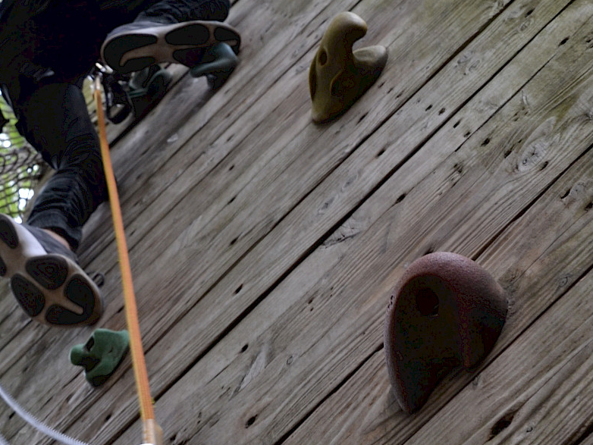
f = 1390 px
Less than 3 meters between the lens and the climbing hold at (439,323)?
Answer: yes
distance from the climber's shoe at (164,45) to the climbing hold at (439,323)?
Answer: 1.3 meters
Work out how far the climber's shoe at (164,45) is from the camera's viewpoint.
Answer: 2.7 meters
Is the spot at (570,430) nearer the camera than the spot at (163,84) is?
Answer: yes
